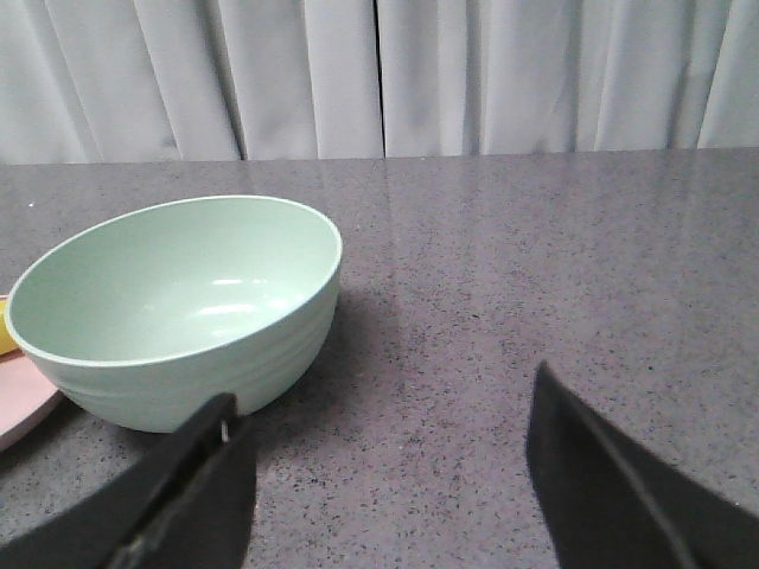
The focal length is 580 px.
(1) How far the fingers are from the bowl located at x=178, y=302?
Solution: 37.0 centimeters
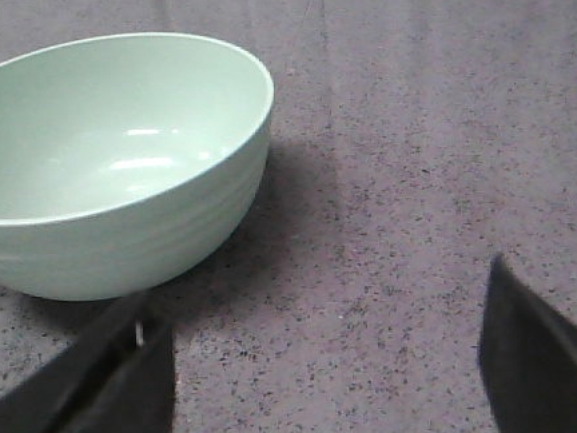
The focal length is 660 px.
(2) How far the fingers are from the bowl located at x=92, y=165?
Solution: 36.6 centimeters
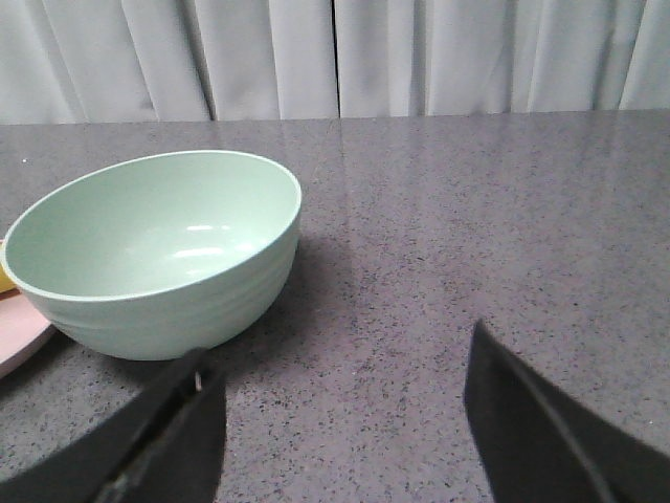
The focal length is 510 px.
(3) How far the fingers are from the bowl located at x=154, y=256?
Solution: 36.6 centimeters
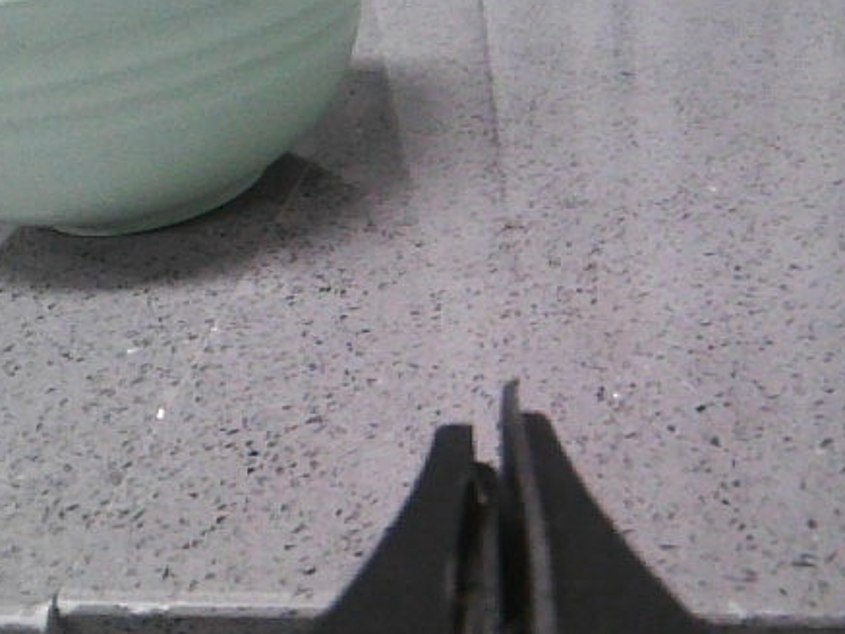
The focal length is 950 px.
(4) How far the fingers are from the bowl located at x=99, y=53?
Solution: 18.9 centimeters
